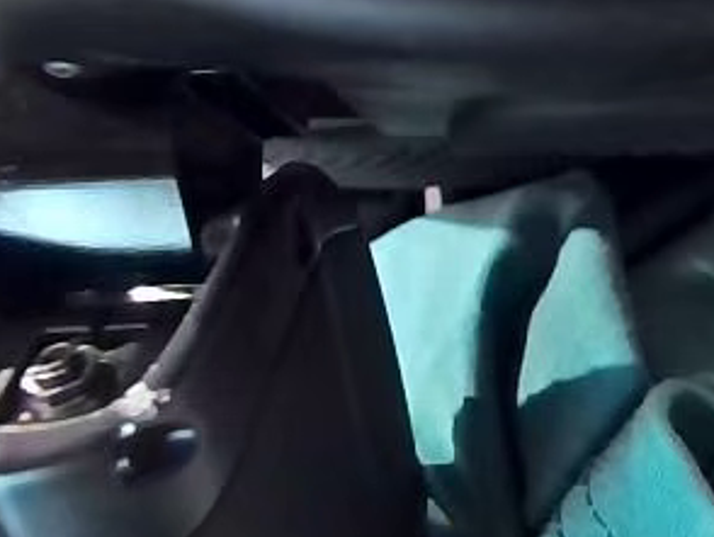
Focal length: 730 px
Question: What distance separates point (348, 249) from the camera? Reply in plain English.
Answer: I'd estimate 7.4 cm.

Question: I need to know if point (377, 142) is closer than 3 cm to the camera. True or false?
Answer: false

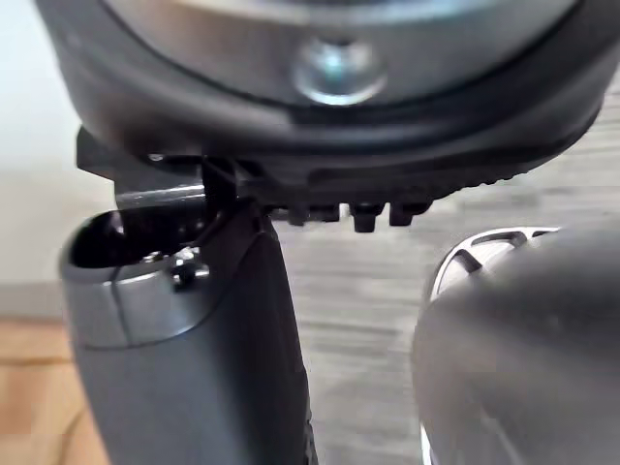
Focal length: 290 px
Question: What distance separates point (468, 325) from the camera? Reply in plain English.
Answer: I'd estimate 14.5 cm.

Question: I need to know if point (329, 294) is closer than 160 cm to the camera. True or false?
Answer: true

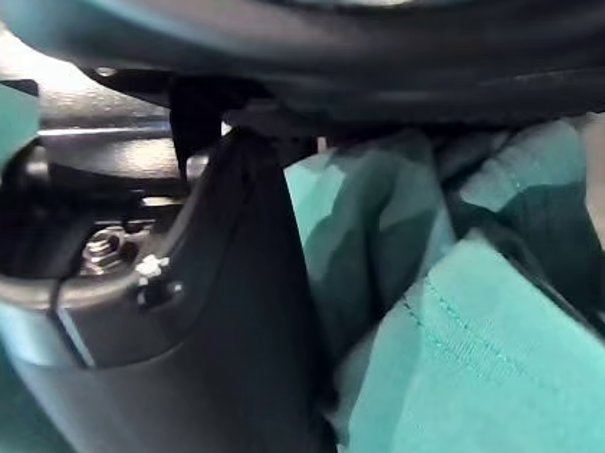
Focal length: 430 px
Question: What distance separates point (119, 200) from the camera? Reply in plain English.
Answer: I'd estimate 6.2 cm.

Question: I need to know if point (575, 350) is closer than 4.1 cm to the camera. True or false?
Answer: false

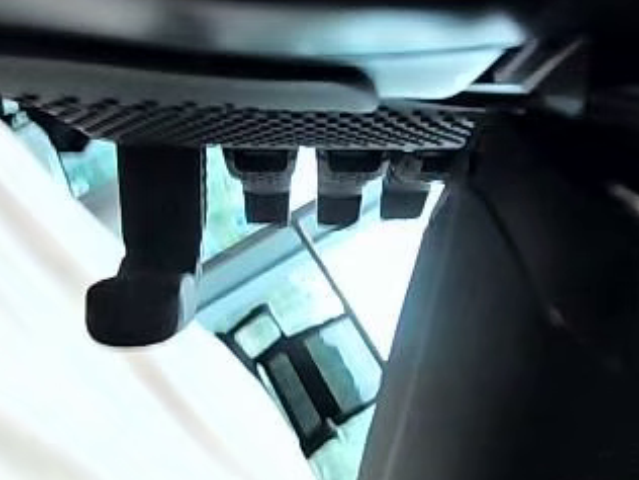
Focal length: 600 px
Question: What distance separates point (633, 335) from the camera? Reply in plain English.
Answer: I'd estimate 4.5 cm.

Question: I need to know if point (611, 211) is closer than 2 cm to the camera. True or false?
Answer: false

